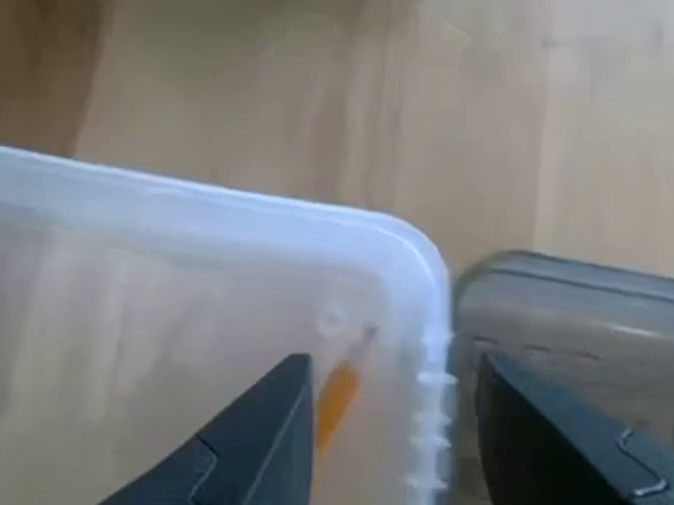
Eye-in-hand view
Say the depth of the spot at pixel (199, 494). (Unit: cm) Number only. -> 6.1
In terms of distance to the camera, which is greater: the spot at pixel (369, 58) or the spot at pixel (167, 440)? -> spot at pixel (369, 58)
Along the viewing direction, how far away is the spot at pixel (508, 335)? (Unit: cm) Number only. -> 19.0
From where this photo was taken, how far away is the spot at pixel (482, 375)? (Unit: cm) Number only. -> 10.1
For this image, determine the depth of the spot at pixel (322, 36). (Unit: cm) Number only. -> 19.8
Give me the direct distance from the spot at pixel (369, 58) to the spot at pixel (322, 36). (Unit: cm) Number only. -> 1.6
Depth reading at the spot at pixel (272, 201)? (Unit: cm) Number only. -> 17.3
